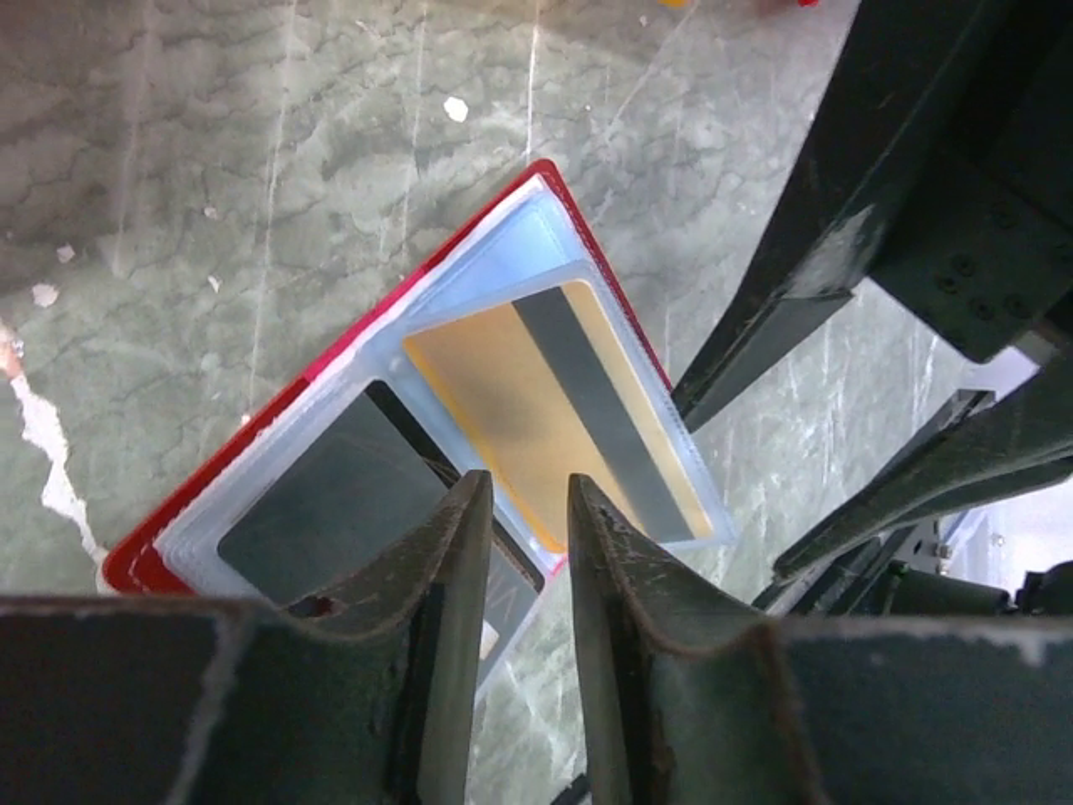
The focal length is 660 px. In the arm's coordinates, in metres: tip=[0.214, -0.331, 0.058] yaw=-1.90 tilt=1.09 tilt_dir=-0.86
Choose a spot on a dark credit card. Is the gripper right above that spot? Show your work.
Dark credit card: pixel (337, 493)
Going straight down, the gripper lands at: (427, 474)
Error right in the image ≈ -0.031 m
Error up in the image ≈ -0.001 m
Image right, in the arm's axes = (cos(yaw), sin(yaw)) = (cos(-1.90), sin(-1.90)) = (-0.323, -0.946)
Image up, in the arm's axes = (-sin(yaw), cos(yaw)) = (0.946, -0.323)
Move = error right · image right + error up · image up = -0.031 · (-0.323, -0.946) + (-0.001) · (0.946, -0.323) = (0.009, 0.030) m
Target = tip + move = (0.214, -0.331) + (0.009, 0.030) = (0.223, -0.301) m
Distance to move = √(0.009² + 0.030²) = 0.031 m
Lined up (within 0.02 m)? 0.031 ≥ 0.02, so no
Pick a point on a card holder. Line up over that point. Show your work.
Card holder: pixel (505, 227)
Going straight down, the gripper lands at: (427, 474)
Error right in the image ≈ 0.018 m
Error up in the image ≈ 0.069 m
Image right, in the arm's axes = (cos(yaw), sin(yaw)) = (cos(-1.90), sin(-1.90)) = (-0.323, -0.946)
Image up, in the arm's axes = (-sin(yaw), cos(yaw)) = (0.946, -0.323)
Move = error right · image right + error up · image up = 0.018 · (-0.323, -0.946) + 0.069 · (0.946, -0.323) = (0.059, -0.039) m
Target = tip + move = (0.214, -0.331) + (0.059, -0.039) = (0.273, -0.370) m
Distance to move = √(0.059² + (-0.039)²) = 0.071 m
Lined up before the move (within 0.02 m)? 0.071 ≥ 0.02, so no
